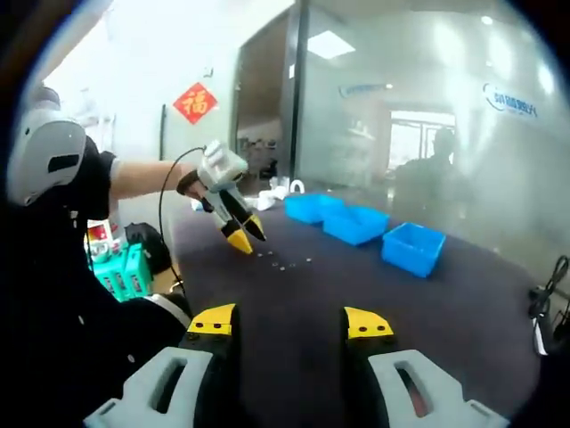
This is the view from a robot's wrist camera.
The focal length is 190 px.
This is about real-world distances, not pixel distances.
The distance of the point at <220, 129> from the point at <142, 290> is about 153.6 cm.
The camera sees the point at <231, 123> at a depth of 160.6 cm.
The distance between the lens and the point at <220, 129> is 157.6 cm.
From the lens, the point at <142, 290> is about 90.5 cm away.
Between the point at <305, 94> and the point at <438, 172>, the one more in the foreground is the point at <438, 172>.
The point at <166, 262> sits 138.1 cm from the camera.
